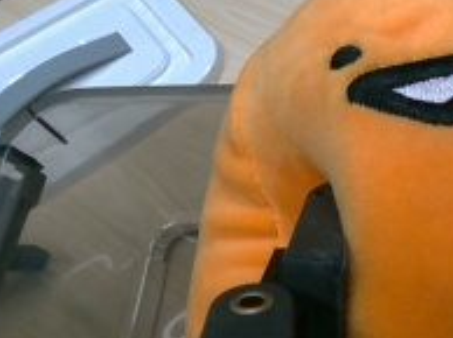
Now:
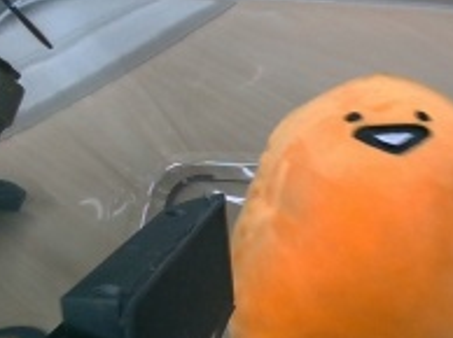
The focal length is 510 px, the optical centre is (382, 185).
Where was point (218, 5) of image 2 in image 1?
[190, 104]
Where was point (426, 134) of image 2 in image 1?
moved
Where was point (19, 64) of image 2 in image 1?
[42, 156]
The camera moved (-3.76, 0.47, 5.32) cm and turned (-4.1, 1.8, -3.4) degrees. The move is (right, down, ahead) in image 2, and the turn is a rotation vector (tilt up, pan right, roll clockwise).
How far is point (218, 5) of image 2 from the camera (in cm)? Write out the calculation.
Same point in image 1: (190, 104)
Lens distortion: small
With the camera's turn undone = (190, 104) rotated by (4.1, -1.8, 3.4) degrees = (175, 53)
Shift in y = 53 - 5 = 48 px
Pixels from centre = 53 - 185 = -132 px
Depth = (focal length * move down - pixels from centre * move ahead) / shift = (510 * 0.47 - (-132) * 5.32) / 48 = (239.7 - (-702.24)) / 48 = 941.94 / 48 = 19.6 cm
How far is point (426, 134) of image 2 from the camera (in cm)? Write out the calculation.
Same point in image 1: it moved, so can't triangulate
Depth by eye: about 18.3 cm
